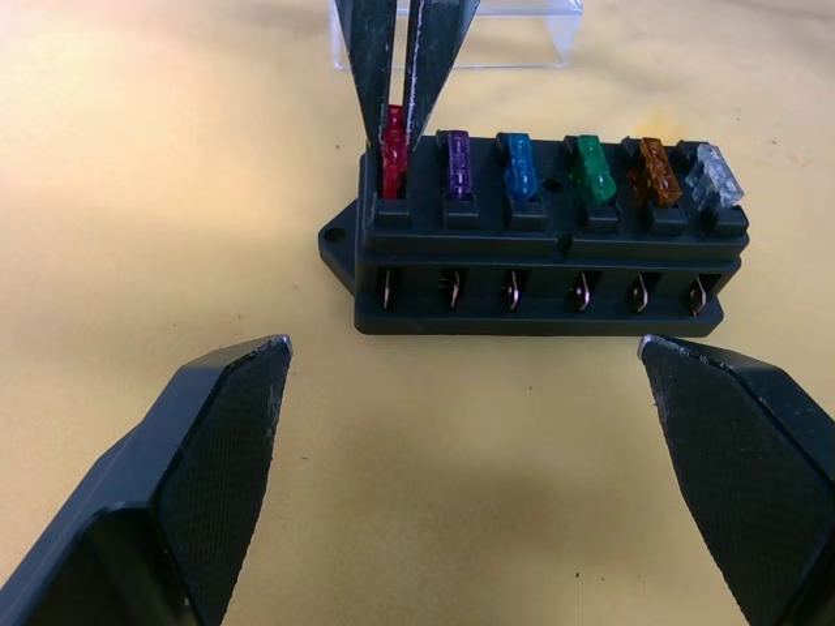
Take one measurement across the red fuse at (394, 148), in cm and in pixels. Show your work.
True size ≈ 2.2 cm
Endpoints: (394, 104), (394, 197)
Size in the image = 197 - 104 = 93 px
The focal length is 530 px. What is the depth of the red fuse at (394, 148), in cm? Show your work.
Depth = focal length · true size / size in the image = 530 · 2.2 / 93 = 12.5 cm
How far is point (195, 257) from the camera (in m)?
0.152
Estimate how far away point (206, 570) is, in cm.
6.6
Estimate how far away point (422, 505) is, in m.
0.115
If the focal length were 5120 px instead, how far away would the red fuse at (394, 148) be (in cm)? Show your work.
Depth = focal length · true size / size in the image = 5120 · 2.2 / 93 = 121.1 cm
